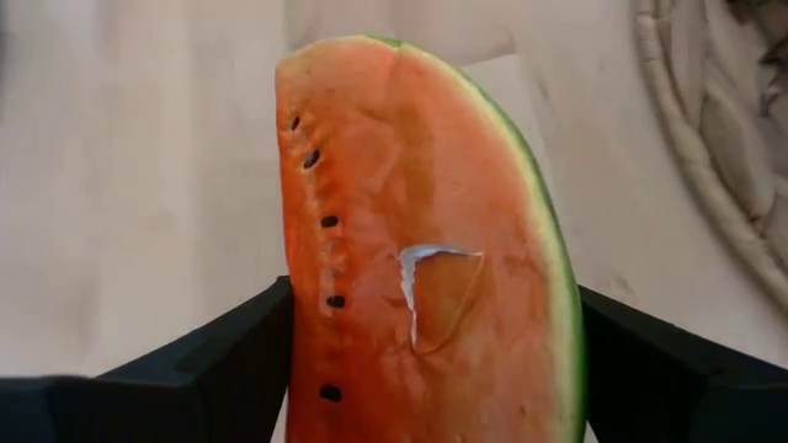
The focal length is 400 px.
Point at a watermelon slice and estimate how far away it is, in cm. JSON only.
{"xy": [438, 356], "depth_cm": 7.4}
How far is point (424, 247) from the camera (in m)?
0.08
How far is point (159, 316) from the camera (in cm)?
15.2
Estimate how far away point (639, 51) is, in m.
0.15
